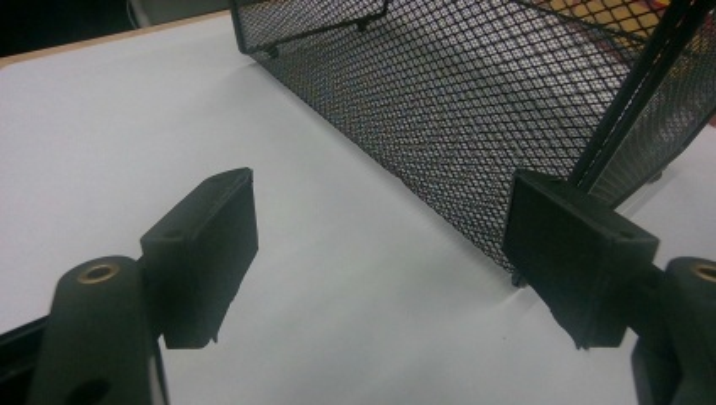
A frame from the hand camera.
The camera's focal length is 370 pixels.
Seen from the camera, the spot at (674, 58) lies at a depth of 9.1cm.
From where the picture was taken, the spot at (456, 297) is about 17.3cm away.
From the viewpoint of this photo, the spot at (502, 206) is 21.1cm away.
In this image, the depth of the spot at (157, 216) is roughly 20.5cm.
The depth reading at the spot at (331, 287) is 17.6cm.
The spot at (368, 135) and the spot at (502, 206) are 10.3cm apart.
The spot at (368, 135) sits 25.9cm from the camera.
